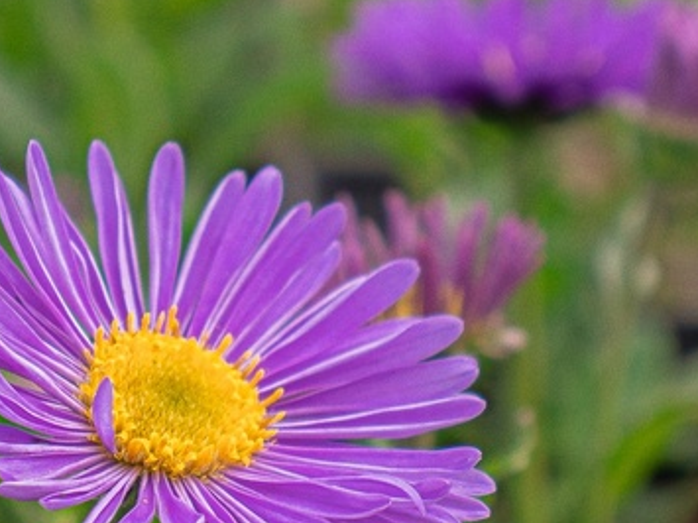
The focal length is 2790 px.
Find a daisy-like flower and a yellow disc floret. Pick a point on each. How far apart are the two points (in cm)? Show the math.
Daisy-like flower: pixel (199, 380), depth ≈ 21.6 cm
Yellow disc floret: pixel (177, 400), depth ≈ 21.2 cm
Offset in the image plane ≈ 0.2 cm
Depth offset = 21.6 - 21.2 = 0.4 cm
Distance = √(offset in the image plane² + depth offset²) = √(0.2² + 0.4²) = 0.4 cm
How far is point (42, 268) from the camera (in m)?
0.21
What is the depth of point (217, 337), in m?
0.22
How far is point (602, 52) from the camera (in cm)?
30.7
